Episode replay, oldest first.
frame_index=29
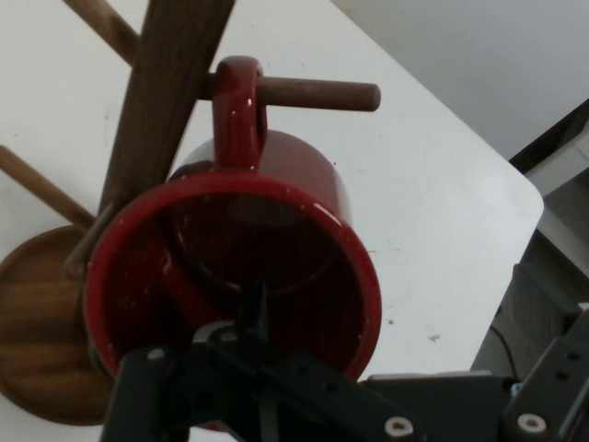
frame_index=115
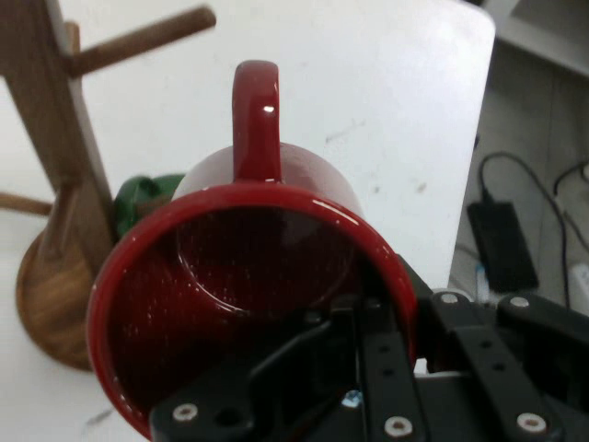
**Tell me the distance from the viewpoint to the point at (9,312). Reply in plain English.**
The depth at the point at (9,312) is 42.4 centimeters.

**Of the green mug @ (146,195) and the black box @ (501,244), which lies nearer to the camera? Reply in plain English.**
Weighing the green mug @ (146,195) against the black box @ (501,244) for camera distance, the nearer is the green mug.

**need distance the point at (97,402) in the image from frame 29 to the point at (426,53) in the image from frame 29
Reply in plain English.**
The distance of the point at (97,402) in the image from frame 29 from the point at (426,53) in the image from frame 29 is about 83.5 centimeters.

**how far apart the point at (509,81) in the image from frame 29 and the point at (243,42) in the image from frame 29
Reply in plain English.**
The distance separating the point at (509,81) in the image from frame 29 and the point at (243,42) in the image from frame 29 is roughly 56.9 centimeters.

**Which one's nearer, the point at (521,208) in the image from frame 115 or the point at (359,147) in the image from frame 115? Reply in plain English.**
Of the point at (521,208) in the image from frame 115 and the point at (359,147) in the image from frame 115, the lower depth value goes to the point at (359,147) in the image from frame 115.

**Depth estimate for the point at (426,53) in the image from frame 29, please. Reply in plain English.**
Looking through the camera, the point at (426,53) in the image from frame 29 is about 99.6 centimeters away.

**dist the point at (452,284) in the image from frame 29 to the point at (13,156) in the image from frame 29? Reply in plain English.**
The distance separating the point at (452,284) in the image from frame 29 and the point at (13,156) in the image from frame 29 is roughly 43.4 centimeters.

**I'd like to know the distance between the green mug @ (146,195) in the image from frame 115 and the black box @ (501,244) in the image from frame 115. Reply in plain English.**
The segment joining the green mug @ (146,195) in the image from frame 115 and the black box @ (501,244) in the image from frame 115 has a length of 97.7 centimeters.

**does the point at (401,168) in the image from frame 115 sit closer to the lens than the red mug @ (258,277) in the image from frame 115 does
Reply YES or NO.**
NO.

